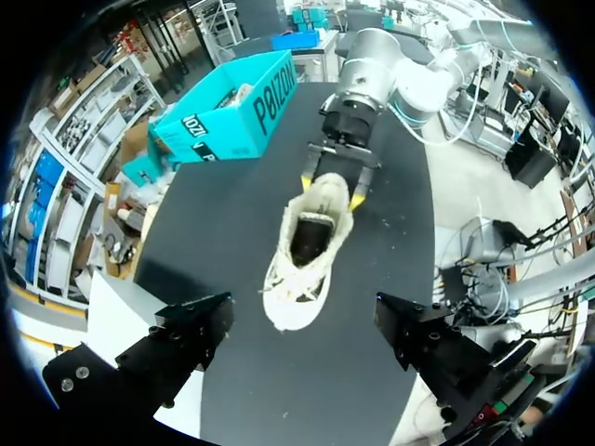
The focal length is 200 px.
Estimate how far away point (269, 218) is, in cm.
37.8
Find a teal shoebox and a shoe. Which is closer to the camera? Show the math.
Teal shoebox: at (201, 129), depth ≈ 36.3 cm
Shoe: at (317, 223), depth ≈ 27.2 cm
Comparison: 27.2 < 36.3
Answer: shoe
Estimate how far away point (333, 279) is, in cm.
31.5
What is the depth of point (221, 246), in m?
0.372
